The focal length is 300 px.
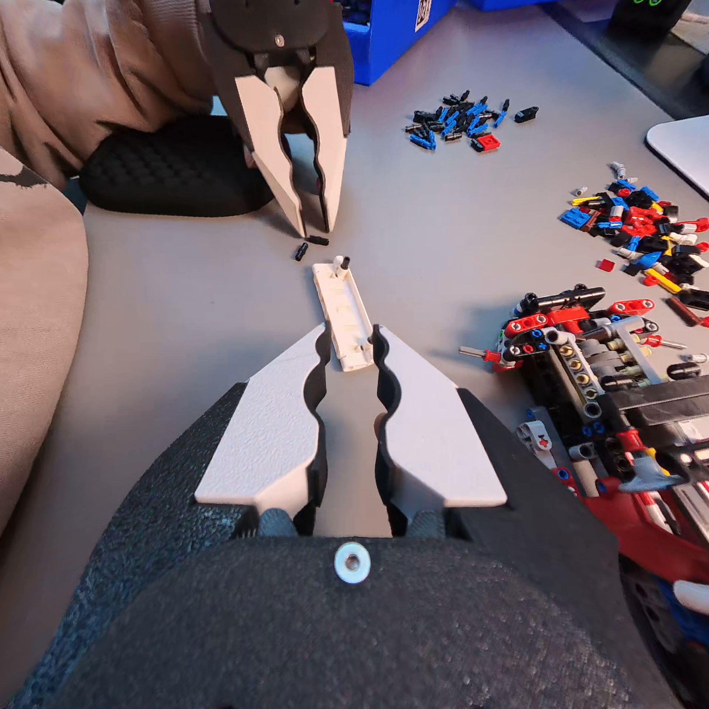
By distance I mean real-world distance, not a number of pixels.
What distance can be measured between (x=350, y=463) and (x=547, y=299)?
146 mm

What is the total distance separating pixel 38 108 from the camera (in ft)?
0.83

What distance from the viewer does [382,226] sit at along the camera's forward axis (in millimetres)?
250

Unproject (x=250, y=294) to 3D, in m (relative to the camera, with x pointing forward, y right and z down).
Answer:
(0.224, -0.078, -0.045)

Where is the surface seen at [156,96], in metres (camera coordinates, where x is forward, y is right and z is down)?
(0.266, -0.176, -0.231)

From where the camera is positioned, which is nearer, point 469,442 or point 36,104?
point 469,442

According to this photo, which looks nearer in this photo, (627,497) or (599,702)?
(599,702)

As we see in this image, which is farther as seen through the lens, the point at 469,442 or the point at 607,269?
the point at 607,269

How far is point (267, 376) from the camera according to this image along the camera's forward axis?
9.8cm

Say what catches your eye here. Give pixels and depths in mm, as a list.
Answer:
- half-built car (598, 383): 147 mm
- long white panel (343, 318): 207 mm
- grey table (441, 230): 246 mm

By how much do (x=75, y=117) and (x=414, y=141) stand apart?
304 millimetres

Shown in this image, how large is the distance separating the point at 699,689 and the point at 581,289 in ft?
0.57

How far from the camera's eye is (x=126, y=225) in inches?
10.25

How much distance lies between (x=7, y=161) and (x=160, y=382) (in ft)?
0.62

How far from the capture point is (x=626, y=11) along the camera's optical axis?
38.4cm

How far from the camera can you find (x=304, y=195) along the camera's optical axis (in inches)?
10.65

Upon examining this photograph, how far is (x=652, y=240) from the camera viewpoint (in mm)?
222

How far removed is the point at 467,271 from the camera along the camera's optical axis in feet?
0.74
